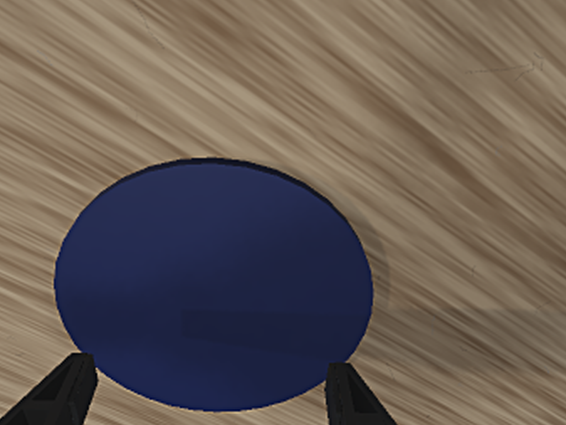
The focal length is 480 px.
[request] In terms of distance to the camera, which is greater: the spot at pixel 188,41 or the coaster at 214,284?
[reply] The coaster at 214,284
[request] What's the length of the vector from the spot at pixel 246,262 to the coaster at 214,284?
[reply] 0.5 inches
[request] Please tell me the depth of the spot at pixel 140,121 as seen from the camera.
[reply] 4.6 inches
